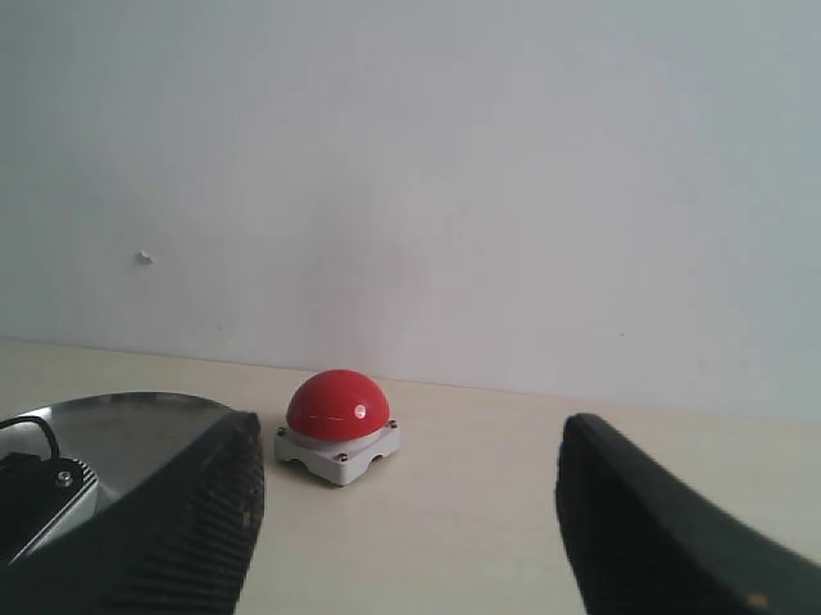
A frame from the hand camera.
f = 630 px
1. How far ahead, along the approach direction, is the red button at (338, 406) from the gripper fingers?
Around 35.7cm.
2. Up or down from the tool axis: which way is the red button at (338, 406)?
Down.
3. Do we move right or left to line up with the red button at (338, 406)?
Left.
